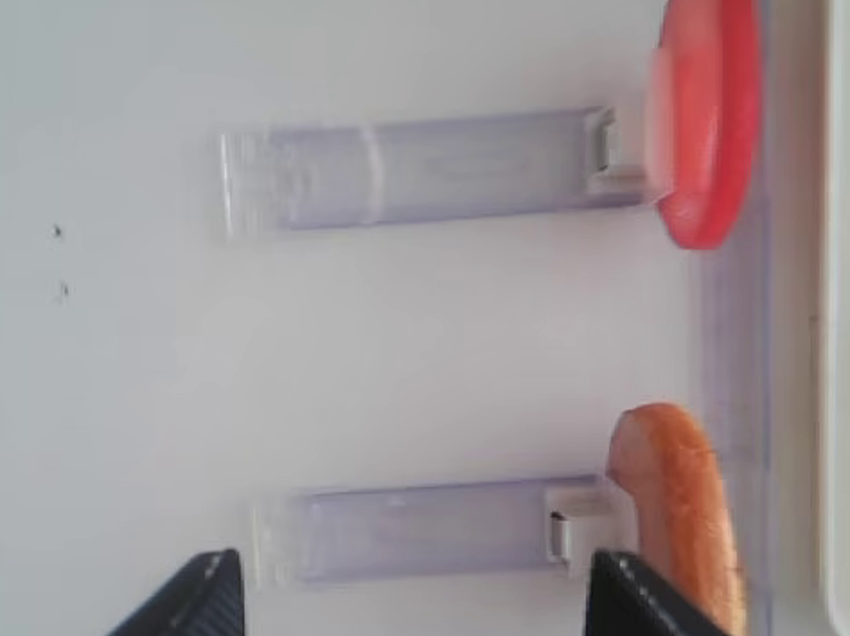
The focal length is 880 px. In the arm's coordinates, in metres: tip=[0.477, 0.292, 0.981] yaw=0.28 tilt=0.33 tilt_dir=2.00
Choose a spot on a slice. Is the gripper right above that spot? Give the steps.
Slice: at (664, 462)
Where the gripper would land: (433, 431)
Error right in the picture ≈ 0.064 m
Error up in the picture ≈ 0.000 m
Picture right, in the arm's axes = (cos(yaw), sin(yaw)) = (cos(0.28), sin(0.28)) = (0.961, 0.276)
Picture up, in the arm's axes = (-sin(yaw), cos(yaw)) = (-0.276, 0.961)
Move = error right · picture right + error up · picture up = 0.064 · (0.961, 0.276) + 0.000 · (-0.276, 0.961) = (0.062, 0.018) m
Target = tip + move = (0.477, 0.292) + (0.062, 0.018) = (0.539, 0.310) m
Length of the move = √(0.062² + 0.018²) = 0.065 m
Lined up (within 0.02 m)? 0.065 ≥ 0.02, so no
